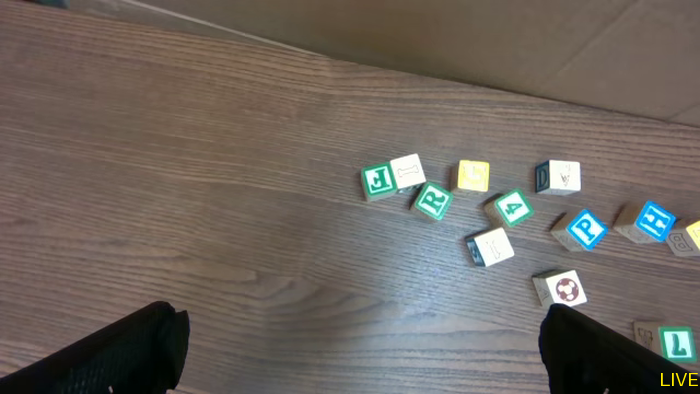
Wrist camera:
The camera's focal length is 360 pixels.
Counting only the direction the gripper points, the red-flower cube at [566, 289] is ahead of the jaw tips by 19.1 centimeters.
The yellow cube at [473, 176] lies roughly 29.3 centimeters from the fingertips.
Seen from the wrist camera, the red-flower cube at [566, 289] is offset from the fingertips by 20.4 centimeters to the right.
